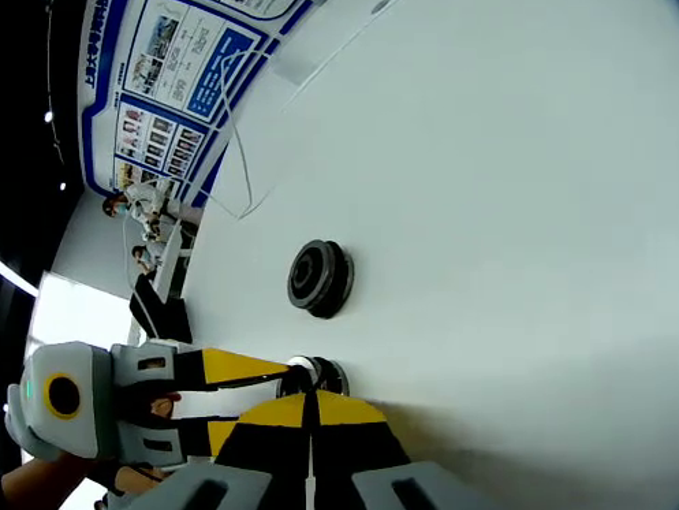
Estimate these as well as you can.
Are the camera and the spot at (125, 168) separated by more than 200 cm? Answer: Yes.
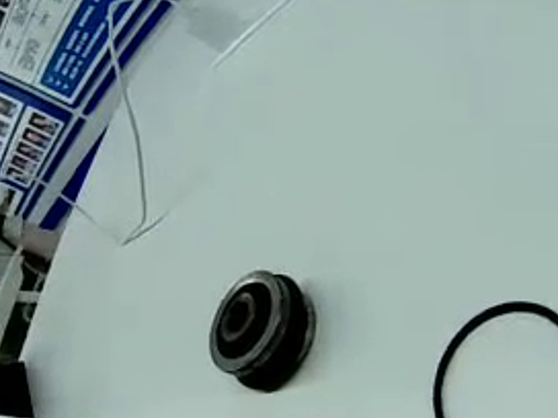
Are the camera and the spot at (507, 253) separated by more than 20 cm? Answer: No.
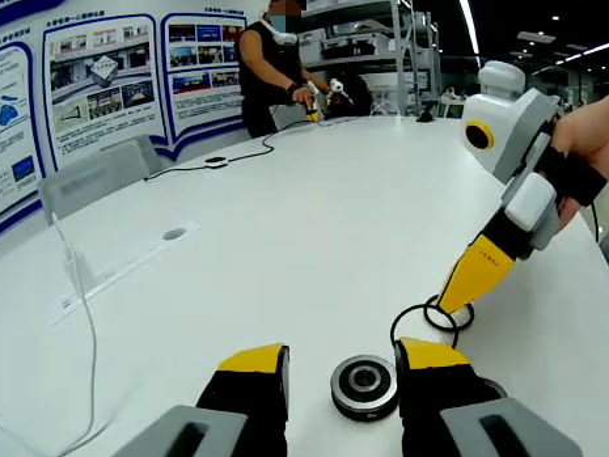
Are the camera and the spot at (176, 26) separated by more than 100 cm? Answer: Yes.
